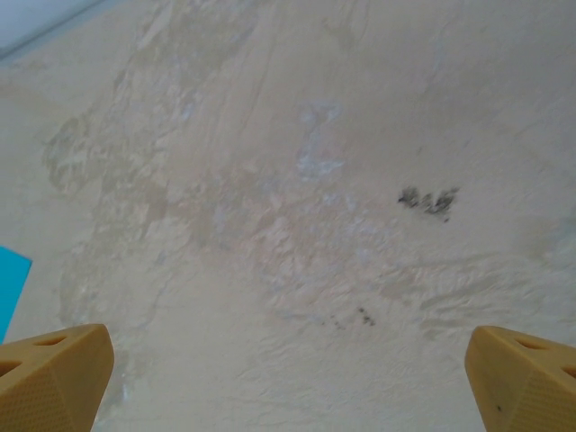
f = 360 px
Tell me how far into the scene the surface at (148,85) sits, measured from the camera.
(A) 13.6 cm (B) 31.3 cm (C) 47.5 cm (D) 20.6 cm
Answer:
(B) 31.3 cm
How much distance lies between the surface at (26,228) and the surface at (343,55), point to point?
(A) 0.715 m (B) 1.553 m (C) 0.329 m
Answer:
(C) 0.329 m
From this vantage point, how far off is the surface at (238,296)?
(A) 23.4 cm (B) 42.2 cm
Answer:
(A) 23.4 cm
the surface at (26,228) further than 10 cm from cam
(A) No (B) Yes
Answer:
(B) Yes
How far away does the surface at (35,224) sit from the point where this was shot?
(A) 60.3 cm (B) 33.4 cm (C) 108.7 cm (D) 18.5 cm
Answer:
(B) 33.4 cm
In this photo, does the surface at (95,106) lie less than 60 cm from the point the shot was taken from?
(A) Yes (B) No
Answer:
(A) Yes
